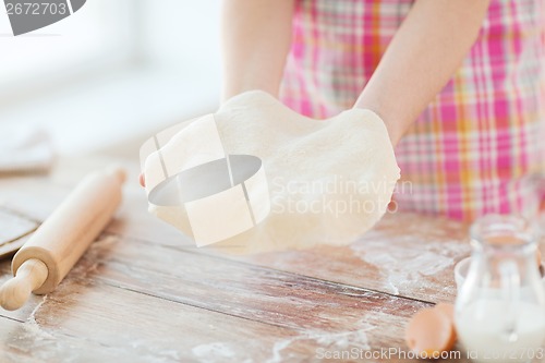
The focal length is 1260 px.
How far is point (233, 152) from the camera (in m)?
1.485
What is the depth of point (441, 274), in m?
1.560
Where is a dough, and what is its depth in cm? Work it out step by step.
Location: (295, 171)
Edge pixels: (141, 156), (394, 182)
Size in the image = √((394 - 141)² + (182 - 156)²) = 254 px
True size ≈ 29.0 cm
Depth = focal length × true size / size in the image = 1260 × 29.0 / 254 = 143.9 cm
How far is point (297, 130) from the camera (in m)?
1.519
